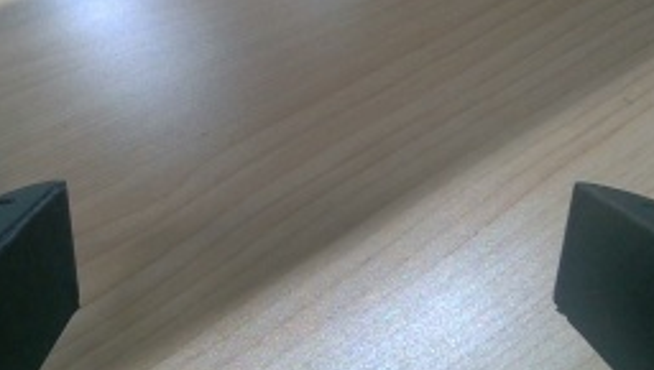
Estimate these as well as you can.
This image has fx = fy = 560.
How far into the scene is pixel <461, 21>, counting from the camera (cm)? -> 22.9 cm
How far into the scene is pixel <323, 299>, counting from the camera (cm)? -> 14.7 cm
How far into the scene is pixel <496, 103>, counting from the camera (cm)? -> 19.5 cm
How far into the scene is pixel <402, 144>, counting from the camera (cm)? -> 18.4 cm
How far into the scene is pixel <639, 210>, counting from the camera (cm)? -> 8.7 cm
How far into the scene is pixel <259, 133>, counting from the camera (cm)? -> 19.0 cm
